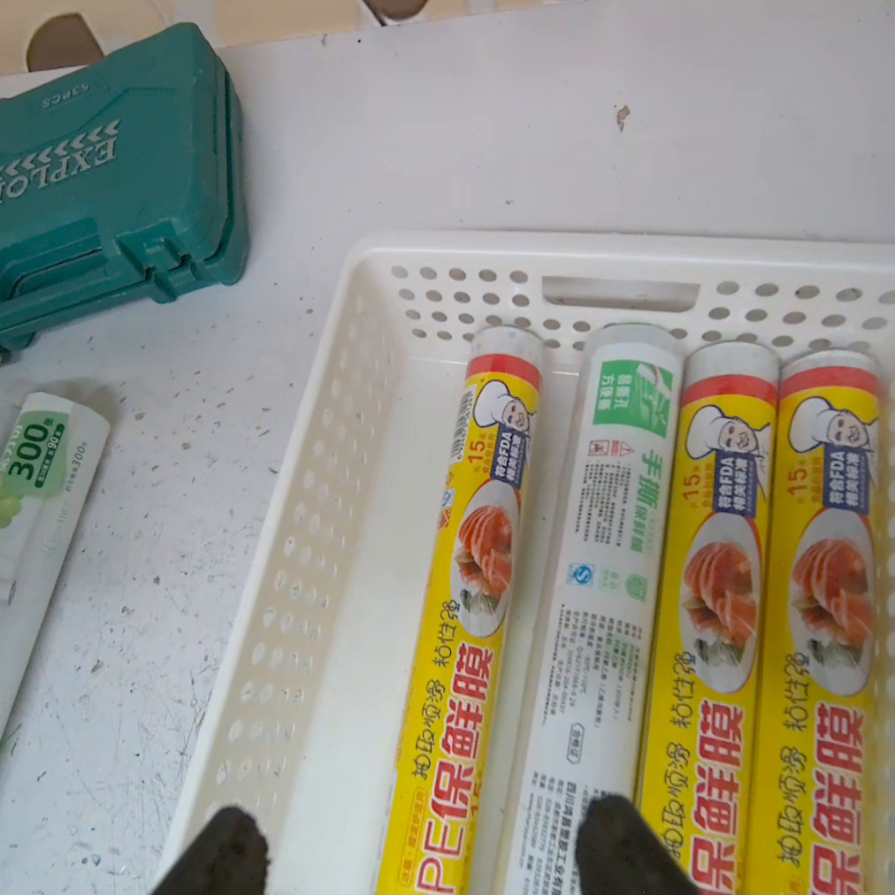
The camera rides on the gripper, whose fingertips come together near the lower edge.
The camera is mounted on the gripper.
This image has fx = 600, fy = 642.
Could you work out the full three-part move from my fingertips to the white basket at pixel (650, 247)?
The fingertips need to go 104 mm to the right, 67 mm up and 212 mm forward.
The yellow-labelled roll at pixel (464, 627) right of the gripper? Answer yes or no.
yes
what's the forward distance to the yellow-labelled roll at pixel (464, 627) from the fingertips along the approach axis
152 mm from the fingertips.
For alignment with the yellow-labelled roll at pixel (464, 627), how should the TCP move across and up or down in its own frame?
Aligning the claw with the yellow-labelled roll at pixel (464, 627) in the gripper's own frame takes 26 mm to the right and 74 mm down.
